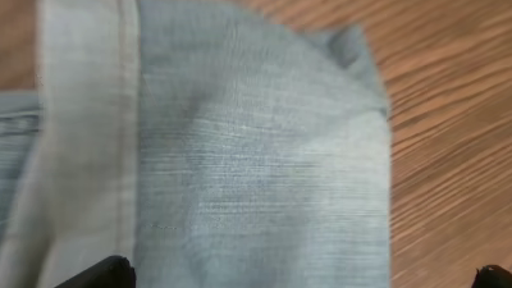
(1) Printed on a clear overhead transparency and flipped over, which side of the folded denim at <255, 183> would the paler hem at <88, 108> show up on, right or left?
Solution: right
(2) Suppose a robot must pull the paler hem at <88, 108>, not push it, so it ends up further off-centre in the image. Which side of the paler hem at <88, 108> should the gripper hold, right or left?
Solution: left
